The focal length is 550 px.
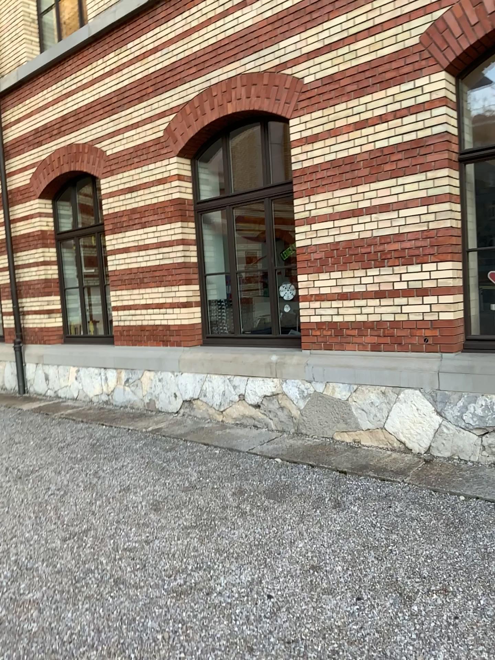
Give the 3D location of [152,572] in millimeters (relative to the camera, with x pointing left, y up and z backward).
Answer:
(545, -1442, -3166)

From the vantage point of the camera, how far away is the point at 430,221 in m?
4.70

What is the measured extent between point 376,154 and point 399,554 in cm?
342

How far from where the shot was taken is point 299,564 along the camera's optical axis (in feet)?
10.2

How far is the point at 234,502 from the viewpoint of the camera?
4.10 metres

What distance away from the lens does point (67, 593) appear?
302 centimetres

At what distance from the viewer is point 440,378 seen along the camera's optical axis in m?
4.66

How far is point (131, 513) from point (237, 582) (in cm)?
134

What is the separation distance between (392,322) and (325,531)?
2.13 metres

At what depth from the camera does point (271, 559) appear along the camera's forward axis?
10.5 feet

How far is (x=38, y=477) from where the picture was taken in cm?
497

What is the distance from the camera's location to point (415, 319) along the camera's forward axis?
15.8 feet

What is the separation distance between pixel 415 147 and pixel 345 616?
375cm

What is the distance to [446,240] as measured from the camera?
15.2ft

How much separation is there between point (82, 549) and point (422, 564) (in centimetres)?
210

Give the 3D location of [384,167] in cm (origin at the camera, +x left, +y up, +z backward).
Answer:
(-124, 140, -493)

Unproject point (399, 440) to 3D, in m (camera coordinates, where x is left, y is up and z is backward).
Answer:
(-1.37, -1.05, -4.89)
